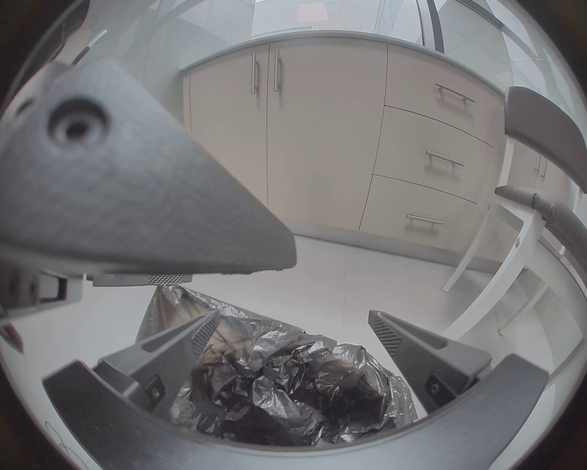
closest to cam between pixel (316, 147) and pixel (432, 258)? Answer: Pixel (316, 147).
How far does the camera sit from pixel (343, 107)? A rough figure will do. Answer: 15 inches.
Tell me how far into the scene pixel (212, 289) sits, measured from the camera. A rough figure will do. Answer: 18 inches.
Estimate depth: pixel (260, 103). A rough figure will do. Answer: 17 inches.
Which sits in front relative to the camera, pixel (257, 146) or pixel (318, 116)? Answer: Pixel (318, 116).
